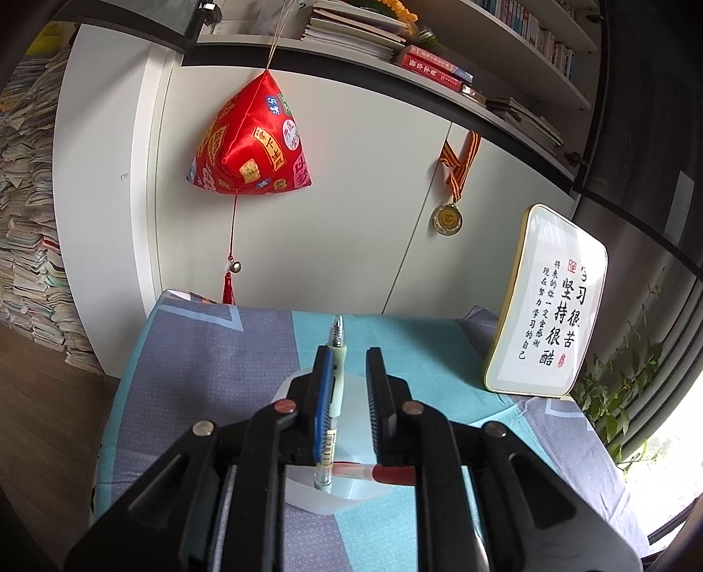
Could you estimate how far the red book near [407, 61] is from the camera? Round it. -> 36cm
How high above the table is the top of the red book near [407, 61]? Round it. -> 40cm
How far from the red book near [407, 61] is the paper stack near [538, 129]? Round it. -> 50cm
